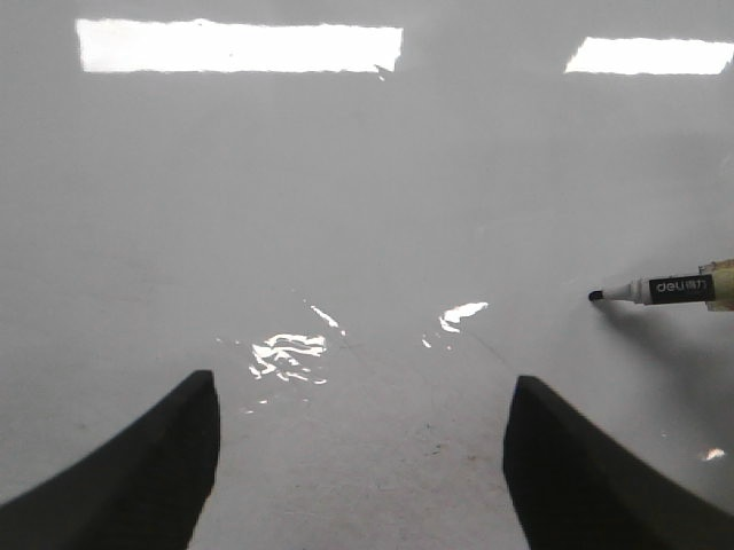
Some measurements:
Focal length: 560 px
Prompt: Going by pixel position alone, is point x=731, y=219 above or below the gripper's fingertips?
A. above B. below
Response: A. above

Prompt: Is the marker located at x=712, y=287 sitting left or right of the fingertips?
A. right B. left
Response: A. right

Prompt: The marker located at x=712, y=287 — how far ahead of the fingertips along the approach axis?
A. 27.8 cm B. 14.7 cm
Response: B. 14.7 cm

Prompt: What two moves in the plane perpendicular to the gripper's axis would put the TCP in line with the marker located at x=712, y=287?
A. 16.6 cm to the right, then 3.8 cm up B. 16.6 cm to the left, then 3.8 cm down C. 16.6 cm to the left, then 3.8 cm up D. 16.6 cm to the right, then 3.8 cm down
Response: D. 16.6 cm to the right, then 3.8 cm down

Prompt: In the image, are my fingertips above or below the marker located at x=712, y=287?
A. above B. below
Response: B. below

